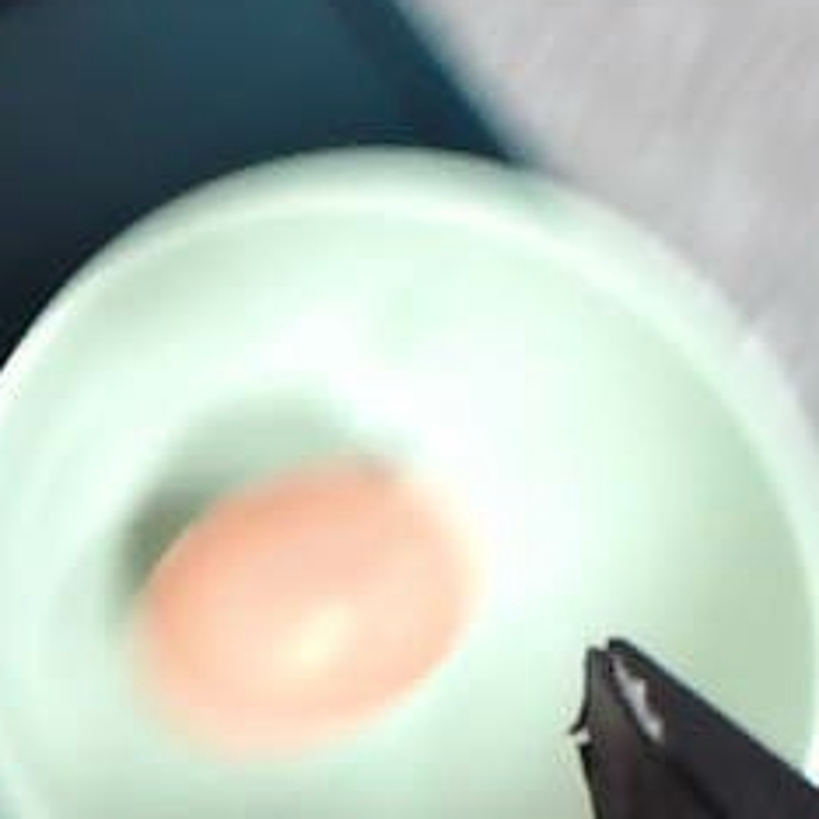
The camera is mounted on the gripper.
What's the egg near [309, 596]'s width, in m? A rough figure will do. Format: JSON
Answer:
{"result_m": 0.06}
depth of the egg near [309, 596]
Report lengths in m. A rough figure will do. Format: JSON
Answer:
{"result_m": 0.29}
